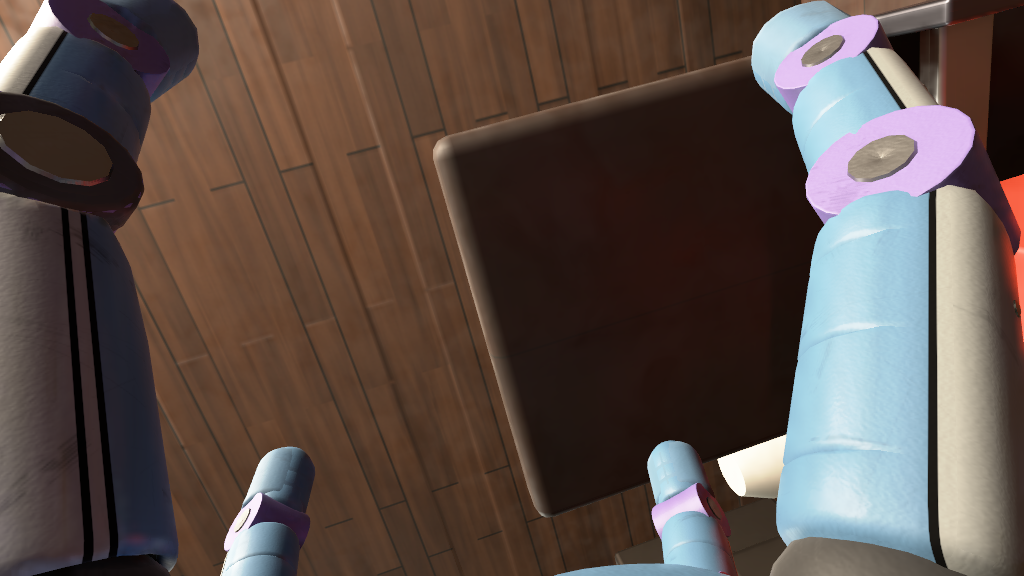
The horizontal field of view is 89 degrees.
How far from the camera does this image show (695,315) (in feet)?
0.999

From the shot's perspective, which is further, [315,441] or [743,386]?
[315,441]

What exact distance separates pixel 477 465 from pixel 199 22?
979 millimetres

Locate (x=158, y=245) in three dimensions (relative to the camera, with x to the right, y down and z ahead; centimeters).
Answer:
(-61.8, -7.4, 91.6)

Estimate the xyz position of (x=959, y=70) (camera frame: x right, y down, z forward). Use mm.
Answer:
(206, -100, 241)

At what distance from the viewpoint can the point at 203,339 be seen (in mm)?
975

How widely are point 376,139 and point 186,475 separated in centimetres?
76.4

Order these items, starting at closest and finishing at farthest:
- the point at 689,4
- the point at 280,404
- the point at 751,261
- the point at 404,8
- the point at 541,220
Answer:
the point at 541,220 < the point at 751,261 < the point at 404,8 < the point at 689,4 < the point at 280,404

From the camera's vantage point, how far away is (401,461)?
1128 mm

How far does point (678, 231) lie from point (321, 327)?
865 mm

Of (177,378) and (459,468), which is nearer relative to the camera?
(177,378)

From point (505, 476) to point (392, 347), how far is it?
40.6 cm

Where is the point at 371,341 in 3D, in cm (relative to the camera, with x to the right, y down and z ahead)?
(-27.9, 10.6, 103.9)

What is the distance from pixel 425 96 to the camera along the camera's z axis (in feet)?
3.056

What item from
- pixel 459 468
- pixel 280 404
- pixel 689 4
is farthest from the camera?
pixel 459 468

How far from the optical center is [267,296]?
3.202ft

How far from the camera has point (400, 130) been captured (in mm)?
939

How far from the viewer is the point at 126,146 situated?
8.5 cm

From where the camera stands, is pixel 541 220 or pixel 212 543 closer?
pixel 541 220

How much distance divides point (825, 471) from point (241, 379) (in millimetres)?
1116

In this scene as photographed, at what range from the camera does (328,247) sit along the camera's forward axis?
97.2 centimetres

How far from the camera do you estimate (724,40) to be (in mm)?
1007

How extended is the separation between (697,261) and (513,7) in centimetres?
79.2
